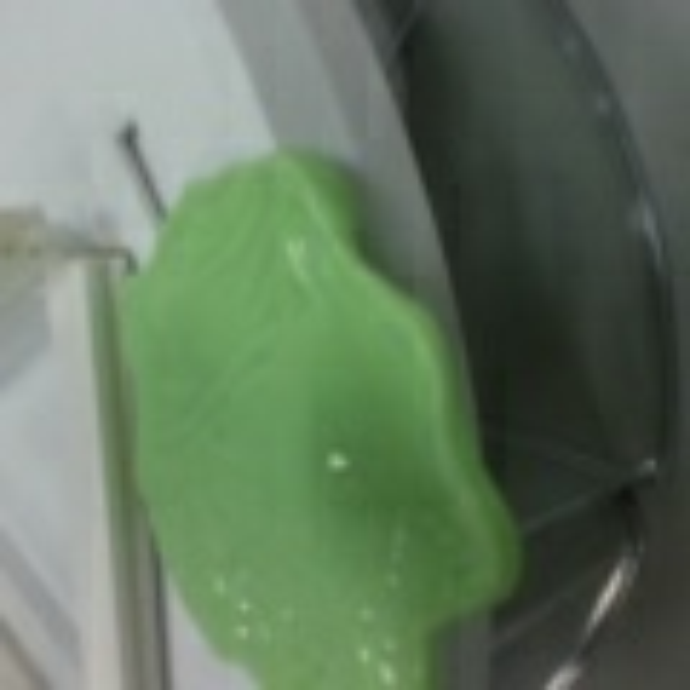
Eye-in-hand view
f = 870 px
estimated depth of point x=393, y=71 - 18.5 cm
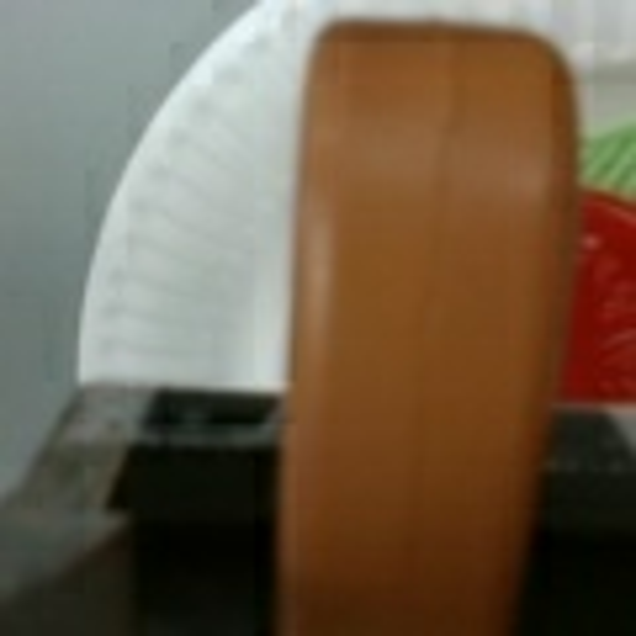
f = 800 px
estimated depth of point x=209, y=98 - 17.1 cm
